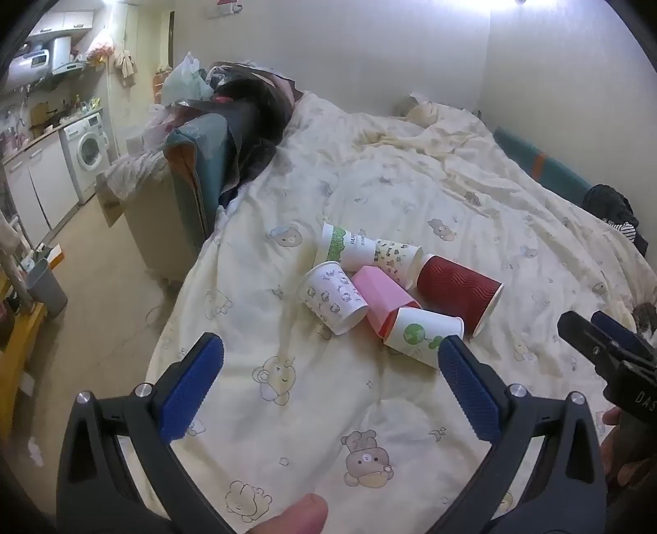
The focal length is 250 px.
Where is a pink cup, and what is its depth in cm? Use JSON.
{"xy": [384, 295], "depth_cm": 30.1}
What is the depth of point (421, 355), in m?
0.263
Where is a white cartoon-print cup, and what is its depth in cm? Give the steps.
Location: (327, 290)
Edges: (313, 311), (352, 283)
Span in pixels = sqrt((352 - 313)**2 + (311 - 283)**2) = 48 px
Actual span ~ 5.7 cm
Distance from the camera = focal length * actual span / span in pixels = 250 * 5.7 / 48 = 29.7 cm
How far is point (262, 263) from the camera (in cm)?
34.2
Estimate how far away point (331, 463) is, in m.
0.193
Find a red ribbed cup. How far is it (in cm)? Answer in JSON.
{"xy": [457, 291], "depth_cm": 31.3}
